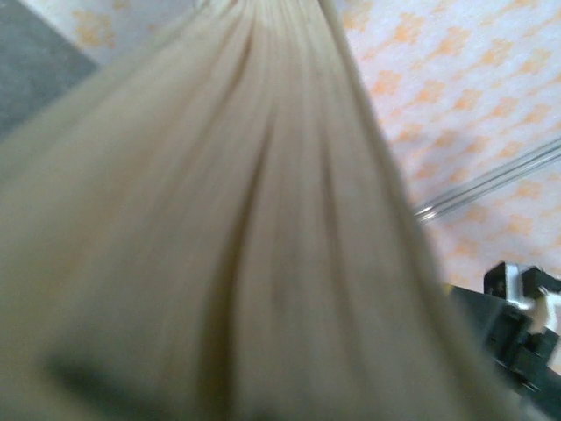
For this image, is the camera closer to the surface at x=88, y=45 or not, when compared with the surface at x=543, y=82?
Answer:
Yes.
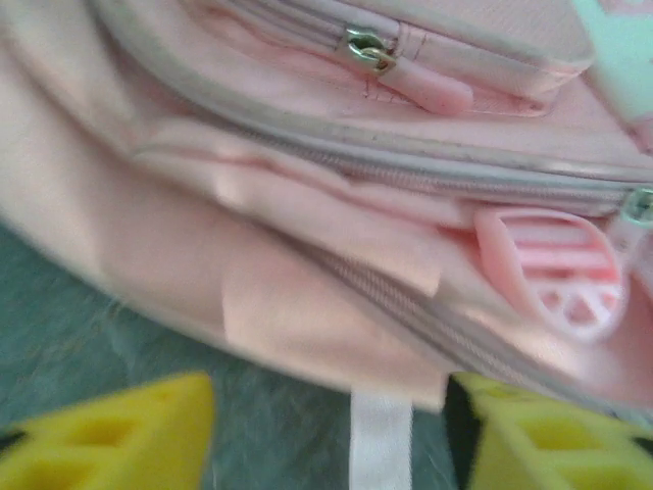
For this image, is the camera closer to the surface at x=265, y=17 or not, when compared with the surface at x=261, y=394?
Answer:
Yes.
